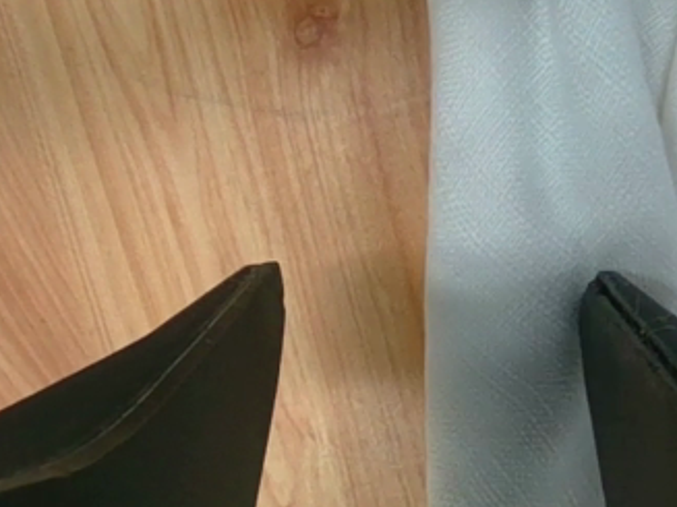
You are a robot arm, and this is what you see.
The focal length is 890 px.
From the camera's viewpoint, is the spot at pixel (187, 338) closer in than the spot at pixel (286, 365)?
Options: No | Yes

Yes

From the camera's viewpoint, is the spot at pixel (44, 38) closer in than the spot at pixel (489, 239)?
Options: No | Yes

No

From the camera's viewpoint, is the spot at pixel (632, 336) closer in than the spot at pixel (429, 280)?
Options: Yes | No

Yes

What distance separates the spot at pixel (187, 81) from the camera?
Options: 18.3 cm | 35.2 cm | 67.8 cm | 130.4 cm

18.3 cm

